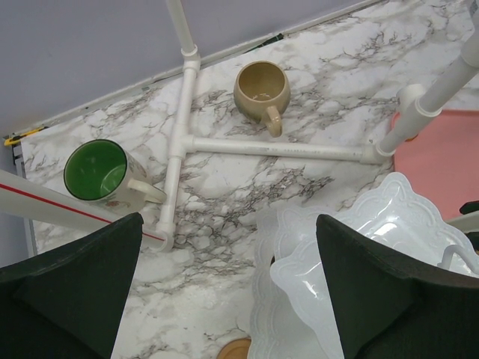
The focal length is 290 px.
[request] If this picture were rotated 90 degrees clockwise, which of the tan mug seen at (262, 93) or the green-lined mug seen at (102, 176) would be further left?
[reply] the green-lined mug
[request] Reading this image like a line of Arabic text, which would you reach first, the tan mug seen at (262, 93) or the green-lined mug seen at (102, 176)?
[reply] the tan mug
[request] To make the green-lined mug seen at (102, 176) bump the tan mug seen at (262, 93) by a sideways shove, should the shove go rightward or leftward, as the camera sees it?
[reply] rightward
